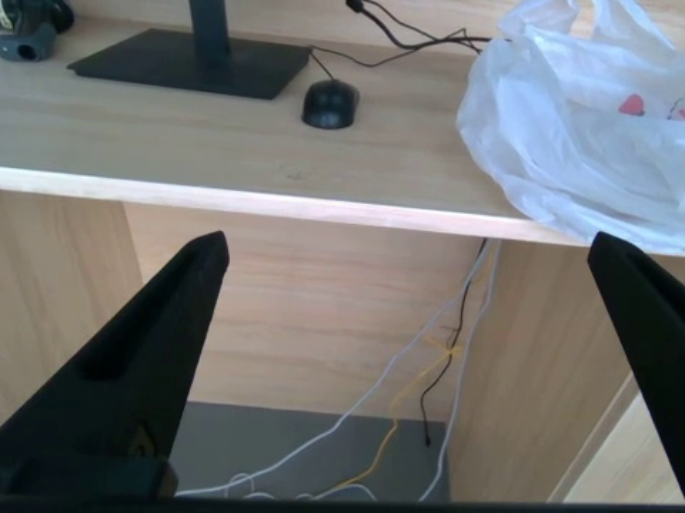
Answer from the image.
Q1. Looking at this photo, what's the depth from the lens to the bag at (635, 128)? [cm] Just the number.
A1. 23.6

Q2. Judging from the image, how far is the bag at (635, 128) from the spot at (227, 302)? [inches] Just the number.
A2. 35.6

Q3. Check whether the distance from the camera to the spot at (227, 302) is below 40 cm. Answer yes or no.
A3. no

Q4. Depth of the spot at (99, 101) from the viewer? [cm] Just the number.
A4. 44.7

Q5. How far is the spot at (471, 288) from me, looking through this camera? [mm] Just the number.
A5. 877

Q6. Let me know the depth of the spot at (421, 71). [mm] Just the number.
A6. 591

